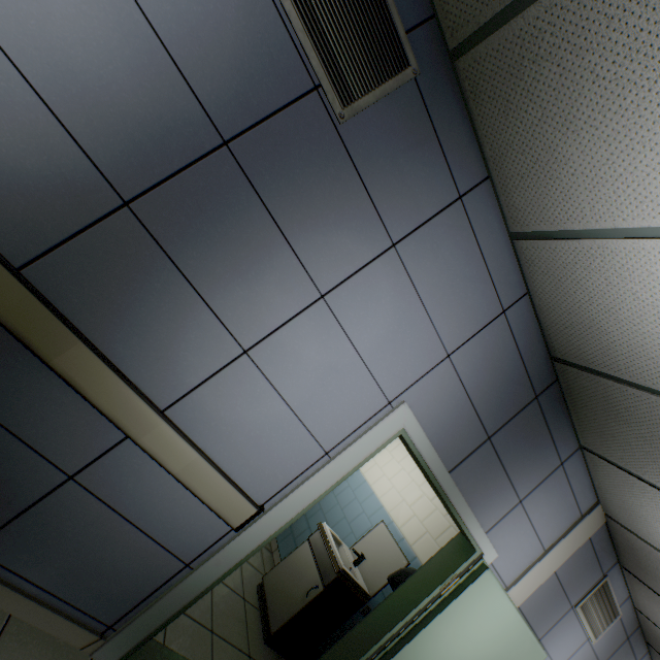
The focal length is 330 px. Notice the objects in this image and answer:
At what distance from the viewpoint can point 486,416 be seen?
2.36 metres

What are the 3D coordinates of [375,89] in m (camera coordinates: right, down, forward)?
(0.22, -1.14, 1.57)

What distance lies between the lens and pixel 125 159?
4.34 feet

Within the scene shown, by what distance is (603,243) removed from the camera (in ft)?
5.14

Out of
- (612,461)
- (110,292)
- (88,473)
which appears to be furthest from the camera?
(612,461)

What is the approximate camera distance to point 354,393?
6.39ft

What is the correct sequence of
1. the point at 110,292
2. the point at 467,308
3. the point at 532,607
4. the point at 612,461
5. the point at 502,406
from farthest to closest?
the point at 532,607, the point at 612,461, the point at 502,406, the point at 467,308, the point at 110,292

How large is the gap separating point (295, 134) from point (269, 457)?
5.45ft

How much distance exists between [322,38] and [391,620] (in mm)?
3804

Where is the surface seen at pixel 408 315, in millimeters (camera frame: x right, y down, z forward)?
(465, -88, 1943)

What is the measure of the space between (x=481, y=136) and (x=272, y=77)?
43.7 inches

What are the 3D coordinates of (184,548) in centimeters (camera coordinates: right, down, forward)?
(-81, 120, 182)

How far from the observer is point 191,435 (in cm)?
168

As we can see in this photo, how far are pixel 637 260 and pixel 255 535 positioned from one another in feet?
7.89

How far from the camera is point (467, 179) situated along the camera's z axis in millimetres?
1858

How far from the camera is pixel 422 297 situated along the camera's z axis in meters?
1.95

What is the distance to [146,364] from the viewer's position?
60.3 inches

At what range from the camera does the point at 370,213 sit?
172 centimetres

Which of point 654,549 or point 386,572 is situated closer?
point 654,549

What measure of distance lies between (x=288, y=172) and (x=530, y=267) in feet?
5.11

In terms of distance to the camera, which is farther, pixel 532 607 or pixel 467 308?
pixel 532 607

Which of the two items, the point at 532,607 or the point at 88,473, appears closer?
the point at 88,473

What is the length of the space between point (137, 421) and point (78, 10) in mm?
1601
